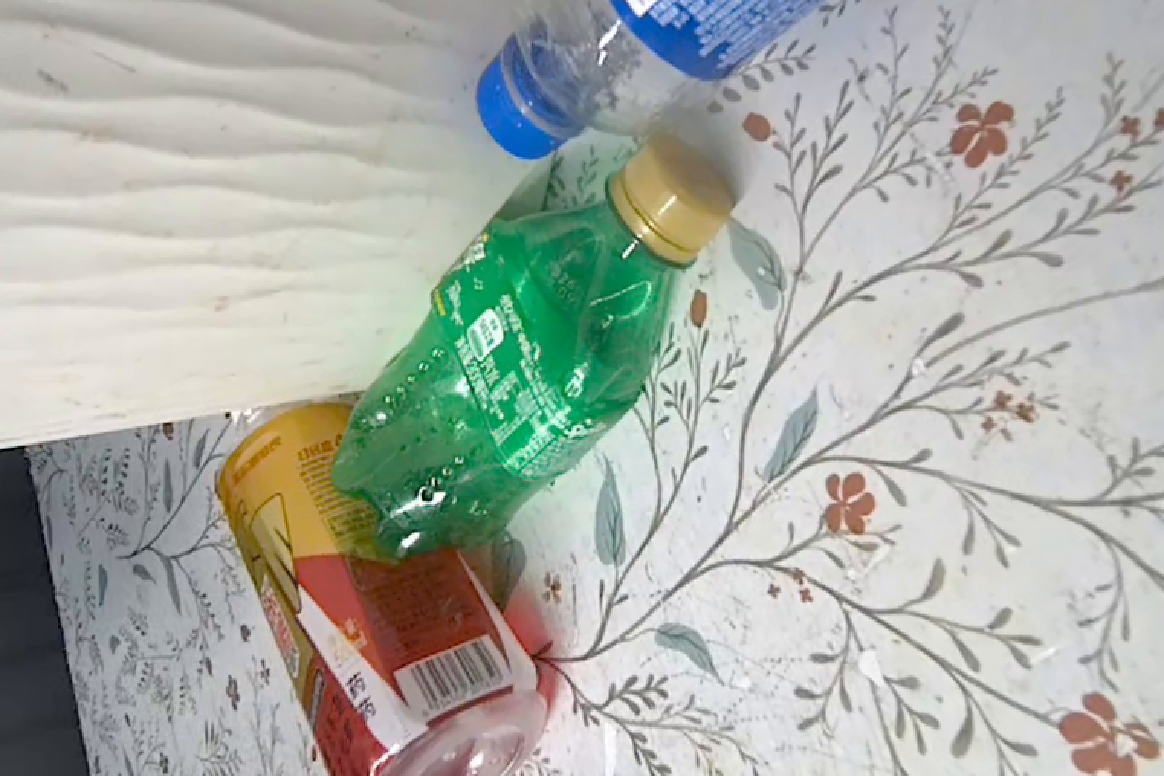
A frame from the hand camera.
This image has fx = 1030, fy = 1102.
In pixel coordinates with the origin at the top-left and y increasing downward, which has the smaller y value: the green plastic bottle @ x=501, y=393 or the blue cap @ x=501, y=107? the blue cap
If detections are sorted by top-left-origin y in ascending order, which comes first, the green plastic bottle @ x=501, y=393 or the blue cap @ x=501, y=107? the blue cap
